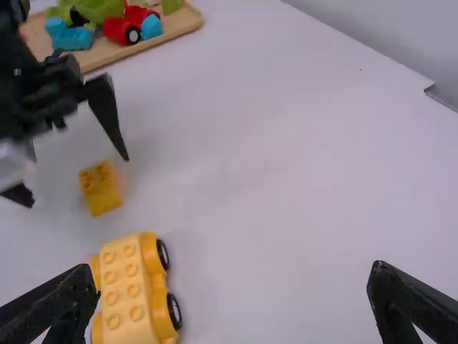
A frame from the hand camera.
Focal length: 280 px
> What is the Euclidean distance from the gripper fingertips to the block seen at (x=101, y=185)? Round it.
23 cm
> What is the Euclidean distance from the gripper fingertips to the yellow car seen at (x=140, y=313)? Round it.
13 cm
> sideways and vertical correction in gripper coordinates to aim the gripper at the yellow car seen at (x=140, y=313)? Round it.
left: 6 cm; down: 10 cm
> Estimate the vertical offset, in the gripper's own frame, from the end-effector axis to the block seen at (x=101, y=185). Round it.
down: 6 cm
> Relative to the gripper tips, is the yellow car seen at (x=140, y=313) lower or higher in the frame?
lower
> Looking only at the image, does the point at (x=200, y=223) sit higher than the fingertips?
yes
